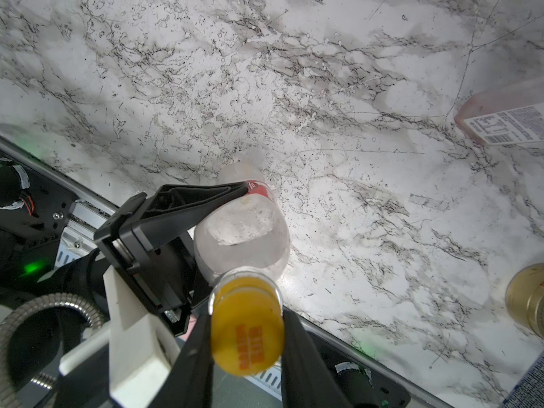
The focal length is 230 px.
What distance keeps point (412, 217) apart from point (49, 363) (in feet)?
1.383

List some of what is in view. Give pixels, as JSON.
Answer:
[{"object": "squarish pink bottle", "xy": [528, 116]}]

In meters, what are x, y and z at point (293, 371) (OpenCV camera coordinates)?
(0.006, 0.051, 0.076)

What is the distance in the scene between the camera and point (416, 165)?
34.6cm

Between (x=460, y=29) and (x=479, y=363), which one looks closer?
(x=460, y=29)

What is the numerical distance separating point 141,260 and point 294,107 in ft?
0.880

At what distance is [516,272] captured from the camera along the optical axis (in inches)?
14.90

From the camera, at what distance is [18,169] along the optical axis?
0.299 metres

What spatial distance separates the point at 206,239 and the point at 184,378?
0.299ft

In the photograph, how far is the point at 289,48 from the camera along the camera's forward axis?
0.312m

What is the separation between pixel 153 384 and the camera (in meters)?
0.093

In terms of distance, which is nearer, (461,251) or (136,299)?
(136,299)

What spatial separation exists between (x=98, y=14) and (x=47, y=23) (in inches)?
2.95

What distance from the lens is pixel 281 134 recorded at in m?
0.327

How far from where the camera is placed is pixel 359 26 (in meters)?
0.315

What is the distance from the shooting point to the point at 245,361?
0.263 ft

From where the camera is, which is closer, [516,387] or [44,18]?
[44,18]

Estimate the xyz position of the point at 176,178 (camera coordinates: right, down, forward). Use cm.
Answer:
(-14.2, -3.6, 32.8)
